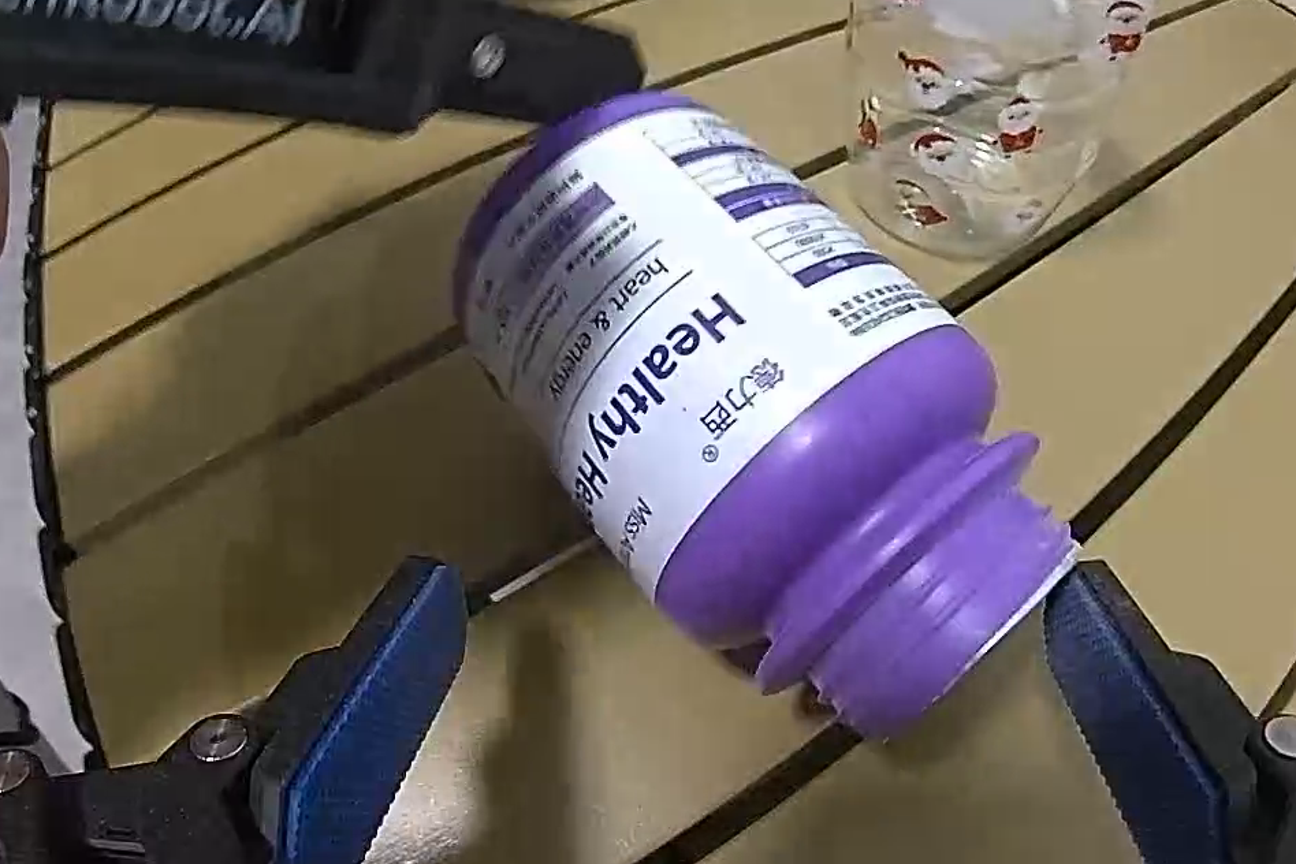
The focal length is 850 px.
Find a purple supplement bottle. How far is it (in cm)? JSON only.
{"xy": [727, 390], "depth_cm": 10.7}
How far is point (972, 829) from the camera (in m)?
0.12
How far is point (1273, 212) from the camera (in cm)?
23.3
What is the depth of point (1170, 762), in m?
0.07
